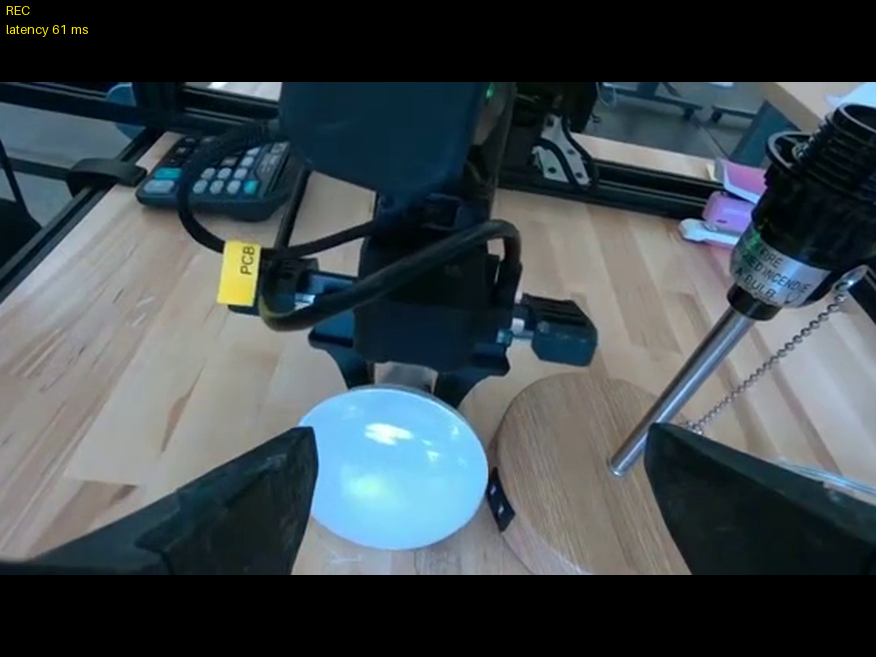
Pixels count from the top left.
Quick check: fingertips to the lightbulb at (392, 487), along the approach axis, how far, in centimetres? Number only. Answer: 8.7
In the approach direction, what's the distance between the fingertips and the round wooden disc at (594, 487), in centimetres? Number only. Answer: 12.1
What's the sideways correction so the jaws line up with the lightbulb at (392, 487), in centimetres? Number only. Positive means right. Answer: -3.0
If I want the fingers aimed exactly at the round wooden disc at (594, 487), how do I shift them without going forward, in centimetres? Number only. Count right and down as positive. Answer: (7.1, 9.8)
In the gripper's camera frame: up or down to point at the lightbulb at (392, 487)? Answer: down
